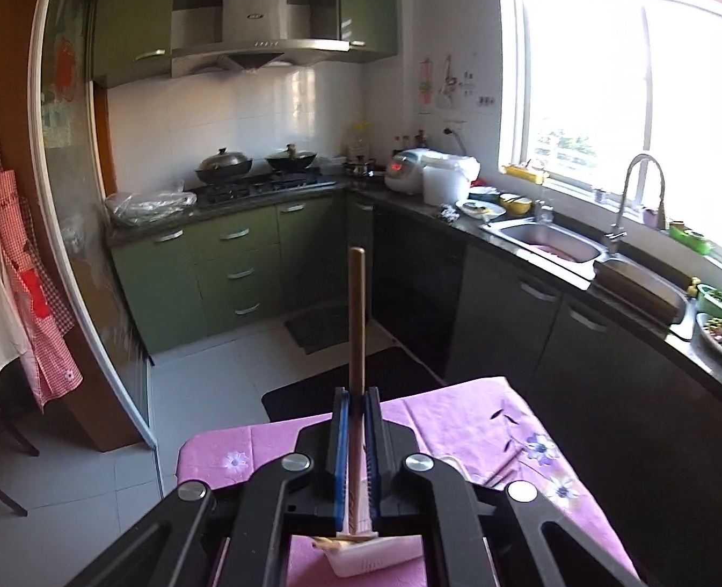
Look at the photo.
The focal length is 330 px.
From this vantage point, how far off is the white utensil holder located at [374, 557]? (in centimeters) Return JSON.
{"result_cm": 24.2}

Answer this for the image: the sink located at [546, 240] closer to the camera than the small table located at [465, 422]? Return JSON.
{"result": false}

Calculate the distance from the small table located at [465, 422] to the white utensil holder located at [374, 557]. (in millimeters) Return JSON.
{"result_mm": 308}

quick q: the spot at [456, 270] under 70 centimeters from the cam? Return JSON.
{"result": false}

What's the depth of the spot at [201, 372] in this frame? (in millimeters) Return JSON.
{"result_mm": 1601}

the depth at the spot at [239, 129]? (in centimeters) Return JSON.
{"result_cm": 179.6}

